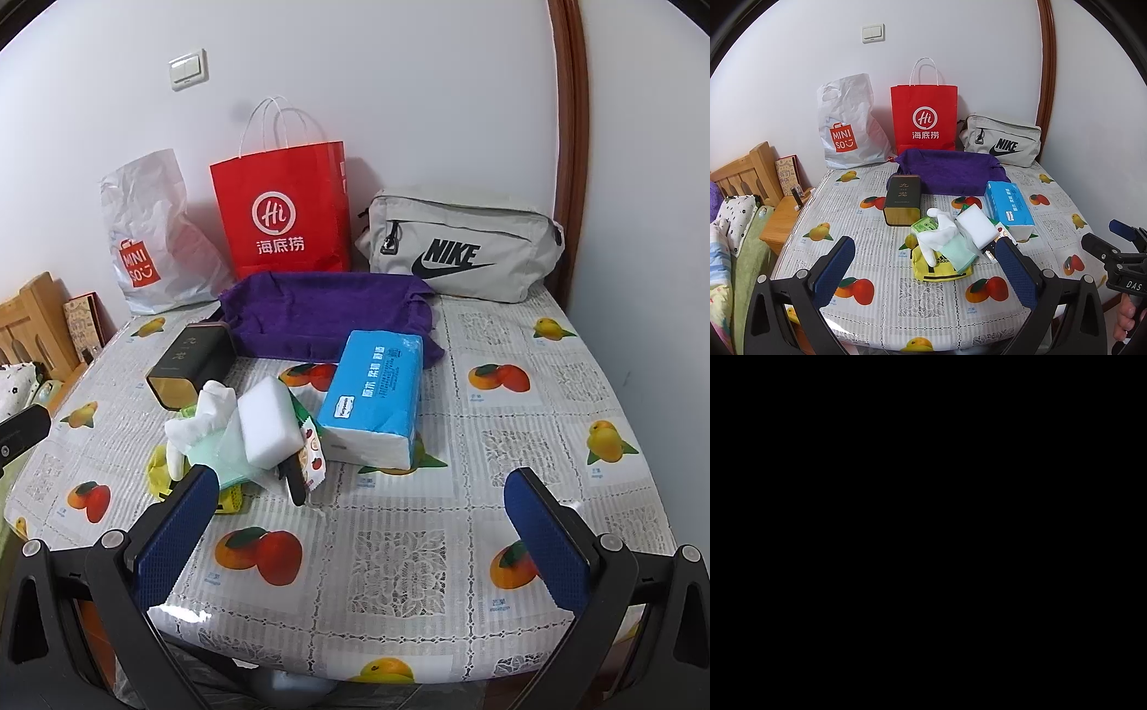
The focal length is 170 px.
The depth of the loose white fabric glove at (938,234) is 28 centimetres.
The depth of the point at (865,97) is 43 centimetres.
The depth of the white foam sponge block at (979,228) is 30 centimetres.
